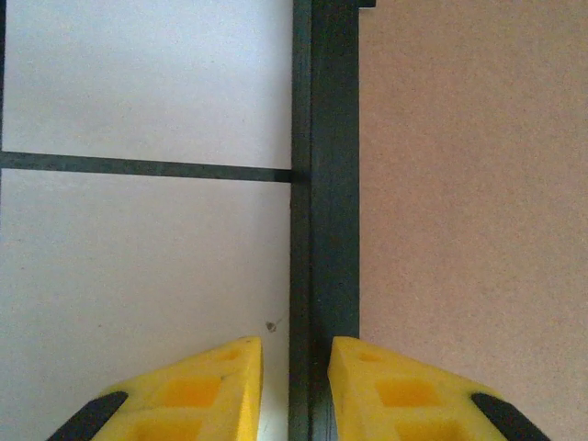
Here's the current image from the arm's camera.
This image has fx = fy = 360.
Operator: What's the depth to the backing board at (469, 202)? Answer in meters.
Robot: 0.133
Operator: Distance between pixel (503, 361) and the backing board at (469, 202) please
Answer in meters.
Robot: 0.059
Operator: Please give distance of the counter at (138, 266) from pixel (414, 399). Answer in meters.
Robot: 0.071
